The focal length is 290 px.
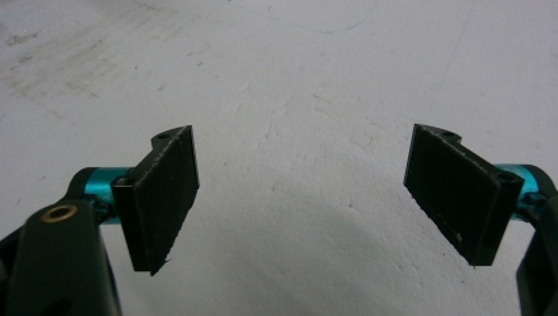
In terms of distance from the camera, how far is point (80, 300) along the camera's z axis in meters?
0.044

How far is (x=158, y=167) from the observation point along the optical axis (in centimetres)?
8.0

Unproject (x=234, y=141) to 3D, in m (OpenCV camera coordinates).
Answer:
(-0.024, -0.009, 0.157)

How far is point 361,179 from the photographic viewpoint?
14.1 cm

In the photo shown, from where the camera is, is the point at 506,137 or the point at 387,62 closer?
the point at 506,137

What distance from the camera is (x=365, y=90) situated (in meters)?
0.178

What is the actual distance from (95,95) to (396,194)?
187 mm

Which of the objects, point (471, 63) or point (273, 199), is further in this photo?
point (471, 63)

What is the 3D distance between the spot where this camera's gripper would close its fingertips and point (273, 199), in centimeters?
2.9

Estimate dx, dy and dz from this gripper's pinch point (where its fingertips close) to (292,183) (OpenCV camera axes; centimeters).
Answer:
(-0.2, 0.6, 2.8)

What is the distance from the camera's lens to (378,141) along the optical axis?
0.508ft

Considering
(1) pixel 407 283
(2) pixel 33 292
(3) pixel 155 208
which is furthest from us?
(1) pixel 407 283

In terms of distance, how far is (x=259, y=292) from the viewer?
0.368 ft

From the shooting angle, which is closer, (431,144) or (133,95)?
(431,144)

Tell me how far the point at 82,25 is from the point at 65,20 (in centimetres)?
2.0

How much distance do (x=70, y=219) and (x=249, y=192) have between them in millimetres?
83

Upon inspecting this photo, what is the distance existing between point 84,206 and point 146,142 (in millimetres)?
97

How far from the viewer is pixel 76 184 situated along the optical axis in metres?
0.078

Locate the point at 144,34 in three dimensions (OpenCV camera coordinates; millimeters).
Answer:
(-103, -94, 219)

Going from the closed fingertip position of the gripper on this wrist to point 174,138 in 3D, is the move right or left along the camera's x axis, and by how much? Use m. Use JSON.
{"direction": "left", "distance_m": 0.043}

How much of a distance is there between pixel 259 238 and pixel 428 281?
0.070 meters

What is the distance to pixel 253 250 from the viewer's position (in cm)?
12.2

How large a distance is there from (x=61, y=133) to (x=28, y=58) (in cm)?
9.0

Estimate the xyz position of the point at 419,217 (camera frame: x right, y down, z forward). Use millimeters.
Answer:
(64, 27, 129)

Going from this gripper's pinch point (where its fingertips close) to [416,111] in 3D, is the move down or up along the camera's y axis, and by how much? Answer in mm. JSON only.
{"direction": "up", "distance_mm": 34}

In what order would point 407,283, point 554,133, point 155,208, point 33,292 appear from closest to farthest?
point 33,292, point 155,208, point 407,283, point 554,133

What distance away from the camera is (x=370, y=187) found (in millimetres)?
139
